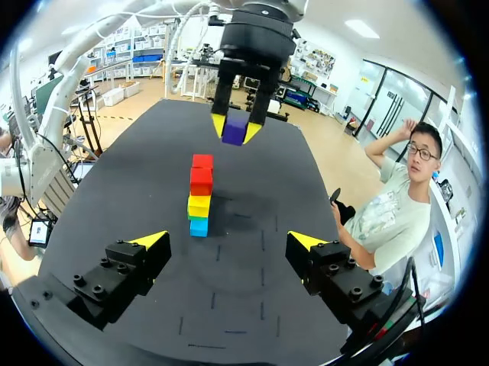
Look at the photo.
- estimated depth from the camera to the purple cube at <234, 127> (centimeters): 22.2
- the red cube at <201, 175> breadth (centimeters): 2.9
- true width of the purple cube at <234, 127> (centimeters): 3.2
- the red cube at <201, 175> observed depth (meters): 0.224
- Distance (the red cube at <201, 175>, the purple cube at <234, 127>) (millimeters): 83
